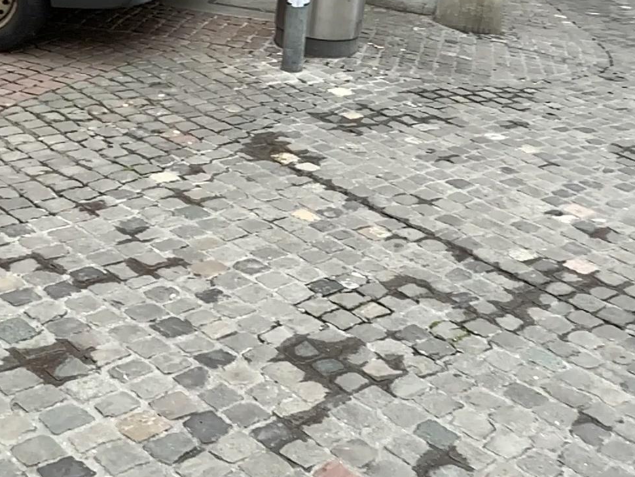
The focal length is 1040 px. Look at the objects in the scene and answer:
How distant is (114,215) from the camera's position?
3.61 m

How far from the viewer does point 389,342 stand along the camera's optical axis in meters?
2.95

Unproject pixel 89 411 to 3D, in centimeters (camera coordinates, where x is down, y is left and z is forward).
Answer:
(41, 54, 251)

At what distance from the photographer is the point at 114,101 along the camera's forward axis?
479 cm

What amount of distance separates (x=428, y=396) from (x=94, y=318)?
0.95 m

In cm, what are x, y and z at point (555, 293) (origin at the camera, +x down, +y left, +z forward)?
(18, -76, 332)

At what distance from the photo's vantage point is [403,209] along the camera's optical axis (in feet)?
12.7

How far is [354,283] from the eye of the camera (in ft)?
10.7

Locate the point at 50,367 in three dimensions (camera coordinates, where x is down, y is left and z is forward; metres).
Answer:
(0.32, 0.67, 2.67)

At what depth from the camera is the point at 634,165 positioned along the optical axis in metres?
4.57

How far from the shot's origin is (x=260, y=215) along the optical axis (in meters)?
3.72

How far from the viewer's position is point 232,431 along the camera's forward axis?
98.2 inches

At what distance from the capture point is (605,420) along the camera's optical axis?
265cm
